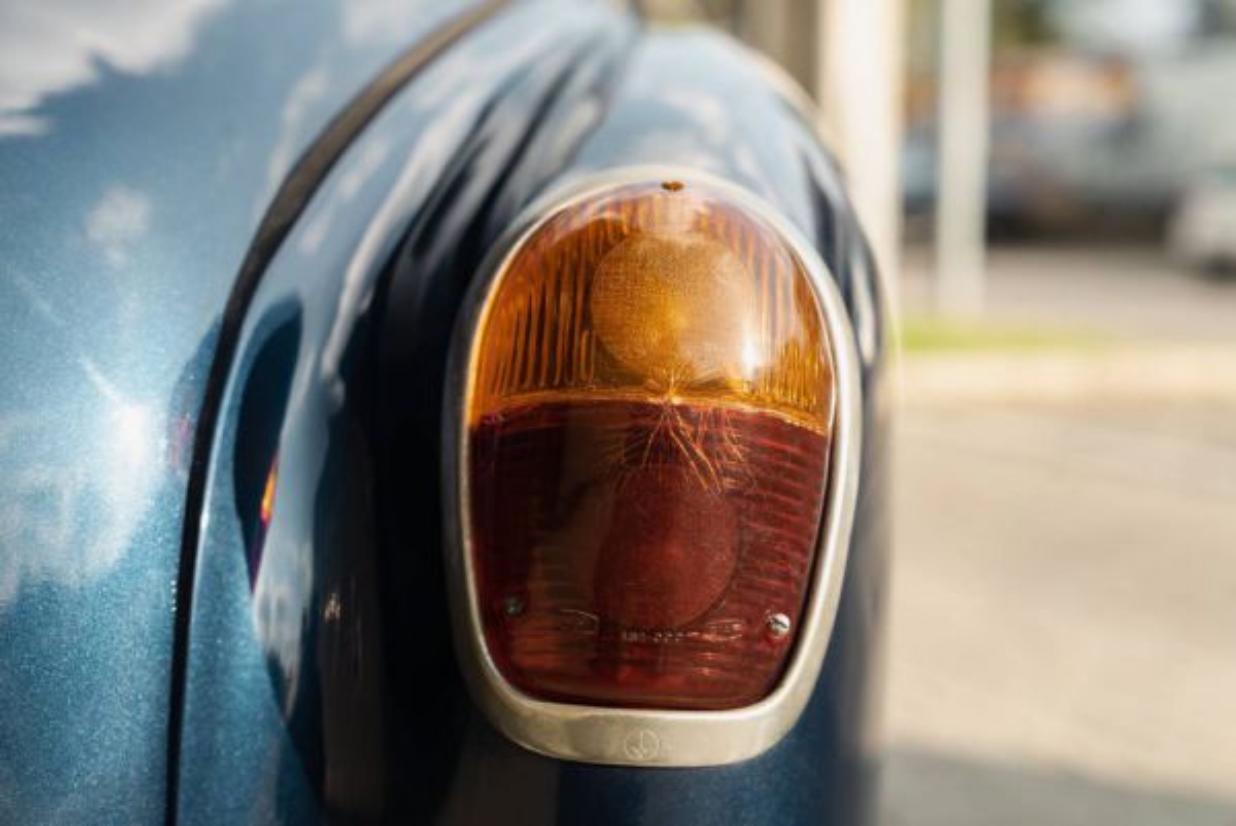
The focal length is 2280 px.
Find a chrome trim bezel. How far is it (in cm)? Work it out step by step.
Position in the image: (827, 567)
Opposite edges: (645, 765), (662, 167)
Size in pixels = sqrt((662 - 645)**2 + (765 - 167)**2) = 598 px
True size ~ 17.0 cm
Depth = focal length * true size / size in pixels = 2280 * 17.0 / 598 = 64.8 cm
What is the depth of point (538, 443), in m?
0.65
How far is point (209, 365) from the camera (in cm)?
66.1
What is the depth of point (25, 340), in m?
0.64
